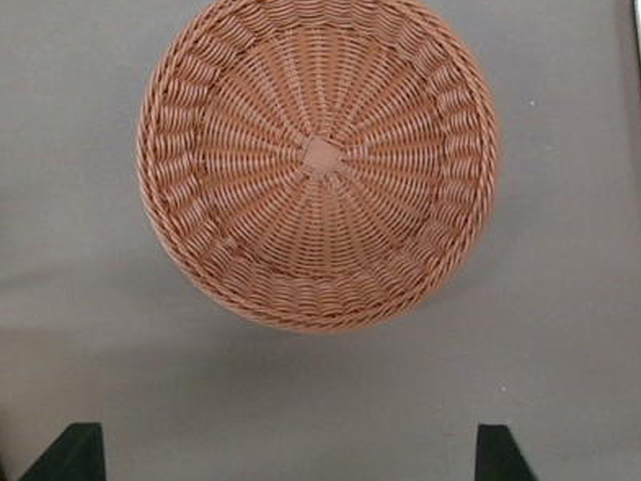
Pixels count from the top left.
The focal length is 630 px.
(1) For this image, determine the depth of pixel 361,126. A rough figure will do.
Solution: 0.55 m
(2) Tell me if pixel 527,56 is nearer to the camera than 0.3 m.
Solution: no
(3) camera to pixel 144,346 distance pls
A rough figure will do.
Solution: 0.61 m
(4) Which is the more faraway one, pixel 150,160 or pixel 2,295?
Solution: pixel 2,295
(5) I'd like the distance from the camera to pixel 203,79. A rough figure will do.
Solution: 0.53 m
(6) Estimate depth: pixel 552,87. A rough figure will do.
Solution: 0.56 m
(7) Please estimate how far pixel 361,126 lies from pixel 150,160. A rough figure will do.
Solution: 0.18 m
